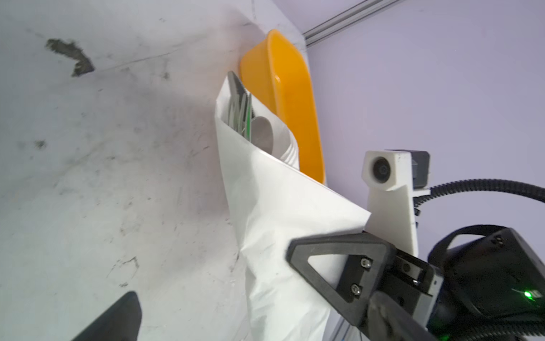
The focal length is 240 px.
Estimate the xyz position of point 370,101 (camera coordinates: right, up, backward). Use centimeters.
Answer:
(26.8, 17.9, -68.6)

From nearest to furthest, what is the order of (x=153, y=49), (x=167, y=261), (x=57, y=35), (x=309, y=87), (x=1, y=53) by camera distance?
(x=1, y=53), (x=57, y=35), (x=167, y=261), (x=153, y=49), (x=309, y=87)

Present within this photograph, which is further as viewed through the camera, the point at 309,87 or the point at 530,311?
the point at 309,87

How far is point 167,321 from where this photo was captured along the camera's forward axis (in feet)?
0.72

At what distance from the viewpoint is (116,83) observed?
0.693ft

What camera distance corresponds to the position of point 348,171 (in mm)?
721

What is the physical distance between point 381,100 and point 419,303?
59.2 cm

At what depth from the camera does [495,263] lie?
20.4 cm

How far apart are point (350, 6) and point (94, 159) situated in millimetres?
729

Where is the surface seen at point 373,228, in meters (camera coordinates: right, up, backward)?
(0.093, -0.050, -0.233)

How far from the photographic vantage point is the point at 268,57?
1.119 feet

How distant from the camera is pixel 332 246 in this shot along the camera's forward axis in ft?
0.61

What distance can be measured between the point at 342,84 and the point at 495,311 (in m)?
0.62

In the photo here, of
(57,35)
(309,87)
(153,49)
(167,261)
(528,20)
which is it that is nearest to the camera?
(57,35)

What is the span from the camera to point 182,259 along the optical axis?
24.4cm

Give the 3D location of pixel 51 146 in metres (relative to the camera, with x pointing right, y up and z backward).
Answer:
(-0.160, 0.016, -0.164)

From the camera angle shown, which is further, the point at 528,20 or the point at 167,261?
the point at 528,20

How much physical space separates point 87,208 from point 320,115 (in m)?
0.68

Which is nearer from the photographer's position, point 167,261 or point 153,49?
point 167,261

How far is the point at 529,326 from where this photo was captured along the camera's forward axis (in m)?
0.20

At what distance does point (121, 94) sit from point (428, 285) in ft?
0.95

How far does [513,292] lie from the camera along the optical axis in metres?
0.20

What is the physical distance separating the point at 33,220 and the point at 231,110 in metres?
0.15
